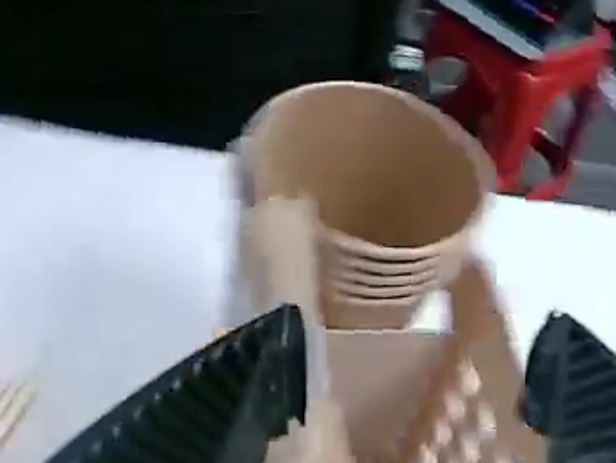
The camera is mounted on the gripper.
Let me know whether the point at (48, 435) is farther from the camera than 20 cm. Write 1 for yes and 0 for no.
Answer:
1
How far back from the lens is the point at (510, 63), in centimetres?
Answer:
130.2 cm
Can you tell how far the point at (486, 173) is from the camera, in centimetres?
Answer:
25.6 cm
Hey, which is nearer the camera, the point at (435, 177) or the point at (344, 70)?
Answer:
the point at (435, 177)
If I drew a straight line from the point at (251, 405) to the point at (558, 451), how long would it be, in centimetres?
Answer:
4.0 cm
